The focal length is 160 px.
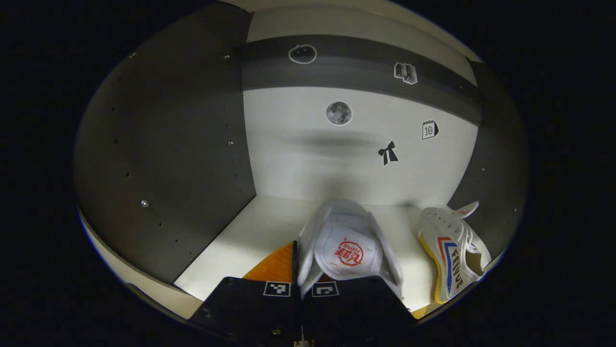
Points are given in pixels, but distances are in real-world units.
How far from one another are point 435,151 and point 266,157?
40.2 cm

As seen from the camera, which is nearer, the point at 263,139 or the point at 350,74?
the point at 350,74

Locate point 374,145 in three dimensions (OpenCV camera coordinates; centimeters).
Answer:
(13.9, -7.0, 29.0)

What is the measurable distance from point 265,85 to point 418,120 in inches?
12.90

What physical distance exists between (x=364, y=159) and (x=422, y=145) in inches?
5.89

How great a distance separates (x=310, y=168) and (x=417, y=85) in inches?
12.88

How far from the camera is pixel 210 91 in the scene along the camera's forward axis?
0.18 m

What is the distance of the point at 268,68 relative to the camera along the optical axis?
22.8 cm

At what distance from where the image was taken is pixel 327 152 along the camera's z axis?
31.3cm

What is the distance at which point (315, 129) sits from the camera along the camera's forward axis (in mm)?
291

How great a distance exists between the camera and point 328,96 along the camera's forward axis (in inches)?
9.92

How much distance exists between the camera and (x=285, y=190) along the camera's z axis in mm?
376

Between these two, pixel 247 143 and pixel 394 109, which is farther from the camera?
pixel 247 143

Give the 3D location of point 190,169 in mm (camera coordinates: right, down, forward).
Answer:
(-167, -9, 175)

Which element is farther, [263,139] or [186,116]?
[263,139]

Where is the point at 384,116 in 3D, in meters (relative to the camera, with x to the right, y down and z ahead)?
(0.154, -0.131, 0.255)

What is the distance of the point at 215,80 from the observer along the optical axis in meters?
0.18

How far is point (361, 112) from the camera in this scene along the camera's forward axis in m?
0.26

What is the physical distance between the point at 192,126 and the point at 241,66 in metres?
0.20

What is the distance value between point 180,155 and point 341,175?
30.9cm

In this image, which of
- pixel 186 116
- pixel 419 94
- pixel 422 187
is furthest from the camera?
pixel 422 187

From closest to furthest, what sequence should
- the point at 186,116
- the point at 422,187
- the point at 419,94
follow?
the point at 186,116 < the point at 419,94 < the point at 422,187

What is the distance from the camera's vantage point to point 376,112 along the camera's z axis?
25.4 cm
